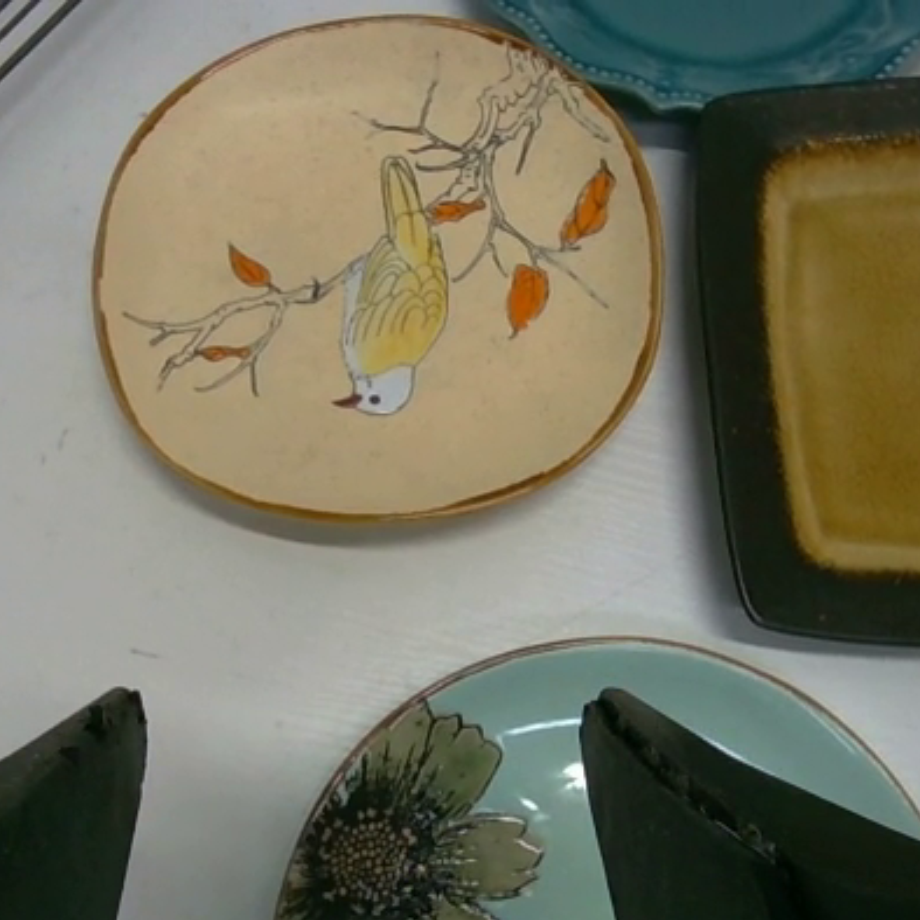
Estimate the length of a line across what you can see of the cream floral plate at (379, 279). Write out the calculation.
Actual span ≈ 19.7 cm
Edges: (96, 268), (659, 268)
Span in the image = 659 - 96 = 563 px
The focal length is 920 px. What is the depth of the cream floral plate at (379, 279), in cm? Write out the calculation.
Depth = focal length * actual span / span in the image = 920 * 19.7 / 563 = 32.2 cm
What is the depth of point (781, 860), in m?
0.079
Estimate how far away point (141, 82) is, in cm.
37.3
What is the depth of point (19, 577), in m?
0.323
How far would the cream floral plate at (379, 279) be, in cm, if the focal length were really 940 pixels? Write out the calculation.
Depth = focal length * actual span / span in the image = 940 * 19.7 / 563 = 32.9 cm
